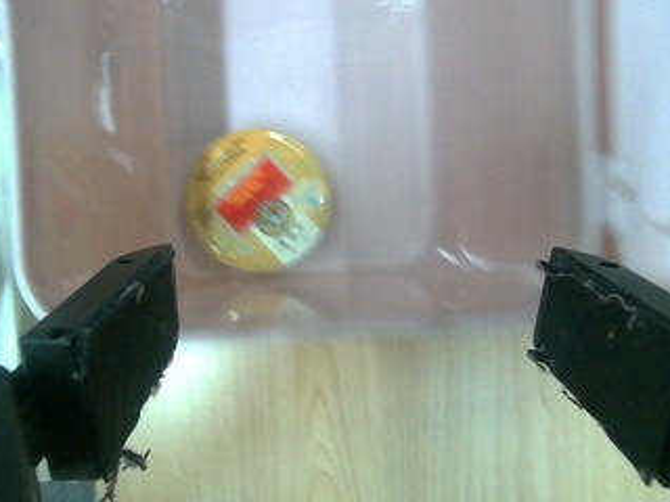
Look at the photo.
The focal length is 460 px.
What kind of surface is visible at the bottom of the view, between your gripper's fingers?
A light wood-grain surface
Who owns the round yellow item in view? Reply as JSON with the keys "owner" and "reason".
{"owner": null, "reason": "I can't tell who owns it from a photo."}
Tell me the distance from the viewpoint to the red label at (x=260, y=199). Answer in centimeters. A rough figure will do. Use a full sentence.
The picture puts the red label at (x=260, y=199) at a depth of 23 cm.
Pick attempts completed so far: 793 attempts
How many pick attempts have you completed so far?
I have completed 793 pick attempts so far.
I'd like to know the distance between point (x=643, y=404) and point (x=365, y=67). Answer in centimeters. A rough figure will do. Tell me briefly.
From point (x=643, y=404) to point (x=365, y=67) it is 22 cm.
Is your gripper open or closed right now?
My gripper is open, with its two fingers spread wide apart.
